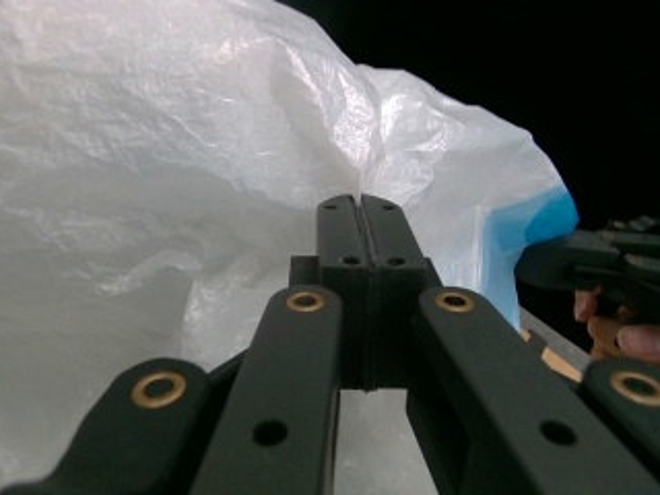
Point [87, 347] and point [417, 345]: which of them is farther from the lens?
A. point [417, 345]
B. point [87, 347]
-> B
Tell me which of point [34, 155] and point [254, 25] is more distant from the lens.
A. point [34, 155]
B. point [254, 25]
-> B
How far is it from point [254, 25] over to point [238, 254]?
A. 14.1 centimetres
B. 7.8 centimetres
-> B
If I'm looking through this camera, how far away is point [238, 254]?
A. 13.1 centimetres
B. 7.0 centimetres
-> A
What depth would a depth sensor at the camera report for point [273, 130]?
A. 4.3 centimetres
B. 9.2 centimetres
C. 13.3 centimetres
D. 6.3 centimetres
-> C
